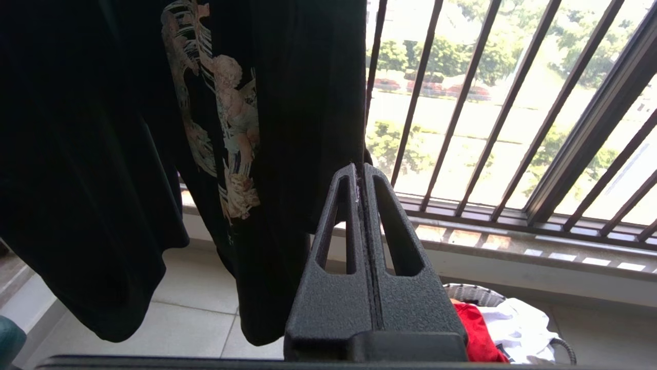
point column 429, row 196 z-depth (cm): 112
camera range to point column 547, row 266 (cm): 114
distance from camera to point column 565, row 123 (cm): 95
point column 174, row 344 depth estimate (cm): 110
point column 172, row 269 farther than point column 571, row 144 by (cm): 30
